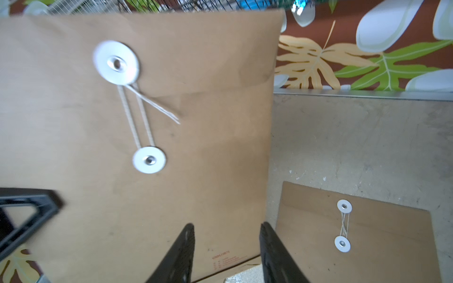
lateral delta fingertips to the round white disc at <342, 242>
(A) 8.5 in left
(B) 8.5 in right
B
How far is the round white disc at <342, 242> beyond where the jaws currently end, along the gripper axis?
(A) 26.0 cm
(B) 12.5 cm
B
